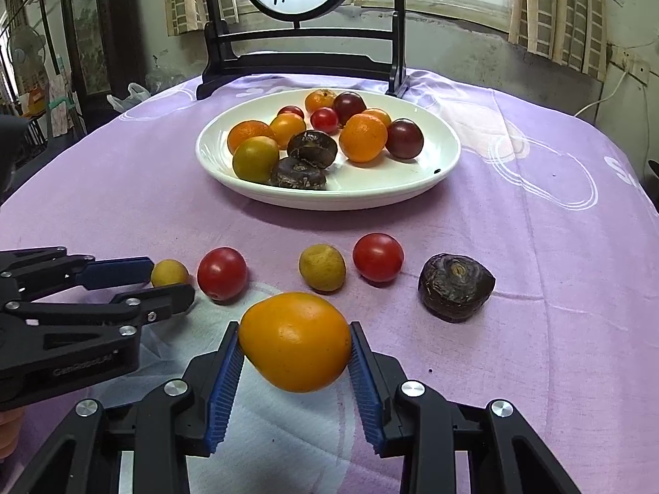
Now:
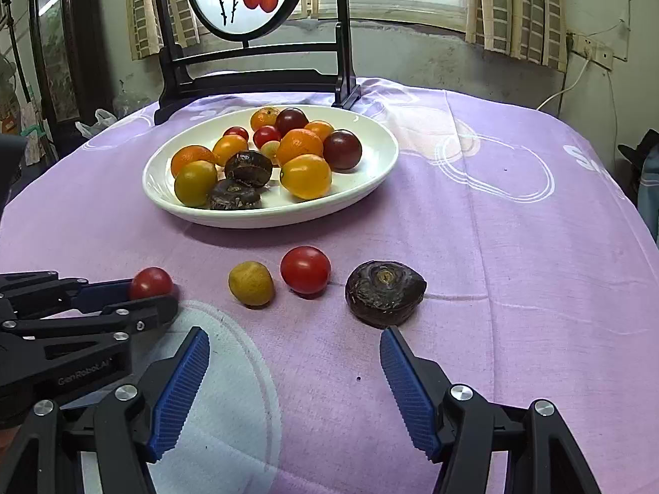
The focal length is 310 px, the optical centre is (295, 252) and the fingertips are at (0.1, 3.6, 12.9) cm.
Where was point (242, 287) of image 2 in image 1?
[316, 270]
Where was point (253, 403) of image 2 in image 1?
[324, 394]
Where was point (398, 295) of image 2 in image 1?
[472, 289]
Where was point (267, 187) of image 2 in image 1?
[330, 170]
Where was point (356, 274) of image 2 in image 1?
[431, 265]
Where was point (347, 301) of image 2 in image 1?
[420, 292]
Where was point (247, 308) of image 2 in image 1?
[315, 293]
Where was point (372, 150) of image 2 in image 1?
[433, 143]
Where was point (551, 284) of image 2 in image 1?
[596, 291]
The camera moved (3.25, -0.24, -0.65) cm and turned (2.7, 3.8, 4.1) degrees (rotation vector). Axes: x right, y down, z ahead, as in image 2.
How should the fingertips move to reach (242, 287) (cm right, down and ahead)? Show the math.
Match in image 1: (316, 270)
Lens distortion: small
Without the rotation = (316, 270) rotated by (-2.7, -3.8, -4.1) degrees = (297, 284)
Shift in x = 297 − 242 = 55 px
Pixels from centre = 297 − 295 = 2 px
Depth = (focal length × move right − pixels from centre × move ahead) ÷ shift = (310 × 3.25 − 2 × (-0.65)) ÷ 55 = (1007.5 − (-1.3)) ÷ 55 = 1008.8 ÷ 55 = 18.3 cm
Right of the camera = (x − centre x) × depth ÷ focal length = (242 − 295) × 18.3 ÷ 310 = -3.1 cm
Down from the camera = (y − centre y) × depth ÷ focal length = (287 − 252) × 18.3 ÷ 310 = 2.1 cm
From the fingertips = (right, down, depth) − fingertips = (-3.1, 2.1, 18.3) − (0.1, 3.6, 12.9) = (-3.2, -1.5, 5.4) cm
Between the fingers? no
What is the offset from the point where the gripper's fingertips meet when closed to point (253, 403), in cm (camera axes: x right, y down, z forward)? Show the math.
Match in image 1: (324, 394)
Lens distortion: too large to triangulate
Depth by eye ≈ 14.5 cm
Right of the camera ≈ -2.2 cm
Down from the camera ≈ 7.8 cm
From the fingertips = (right, down, depth) − fingertips = (-2.2, 7.8, 14.5) − (0.1, 3.6, 12.9) = (-2.3, 4.2, 1.6) cm
Between the fingers? no
